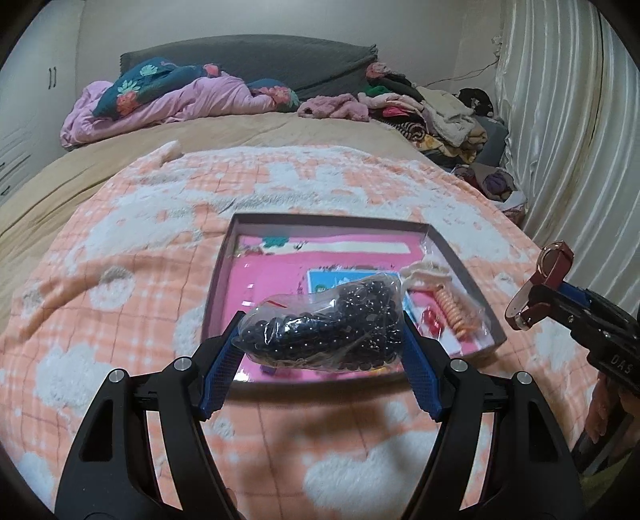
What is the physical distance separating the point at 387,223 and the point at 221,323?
0.270m

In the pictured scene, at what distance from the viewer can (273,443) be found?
0.149 m

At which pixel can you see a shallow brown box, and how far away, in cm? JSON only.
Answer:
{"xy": [224, 276], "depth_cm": 25.8}

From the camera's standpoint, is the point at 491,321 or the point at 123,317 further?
the point at 491,321

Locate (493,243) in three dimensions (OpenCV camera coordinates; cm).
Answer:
(37.0, -2.4, 42.7)

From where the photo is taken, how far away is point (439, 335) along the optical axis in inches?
9.15

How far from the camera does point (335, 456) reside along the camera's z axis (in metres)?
0.147

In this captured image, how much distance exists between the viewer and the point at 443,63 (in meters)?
1.576

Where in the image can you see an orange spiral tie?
(454, 310)

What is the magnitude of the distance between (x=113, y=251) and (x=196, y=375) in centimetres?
33.6

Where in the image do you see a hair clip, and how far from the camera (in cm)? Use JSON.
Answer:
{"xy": [428, 272], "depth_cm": 28.3}

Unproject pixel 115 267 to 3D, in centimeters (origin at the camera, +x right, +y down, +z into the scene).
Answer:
(-25.6, 1.6, 23.0)

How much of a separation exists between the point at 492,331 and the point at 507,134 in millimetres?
1945

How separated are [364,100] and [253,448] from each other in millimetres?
2004

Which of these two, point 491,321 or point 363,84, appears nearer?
point 491,321

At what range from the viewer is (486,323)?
23.8cm

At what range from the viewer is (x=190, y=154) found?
0.603 meters

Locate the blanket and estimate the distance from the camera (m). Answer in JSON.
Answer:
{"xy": [120, 280], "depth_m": 0.232}

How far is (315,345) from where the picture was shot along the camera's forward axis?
88 mm

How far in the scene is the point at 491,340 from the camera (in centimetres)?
22.3

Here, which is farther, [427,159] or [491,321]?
[427,159]
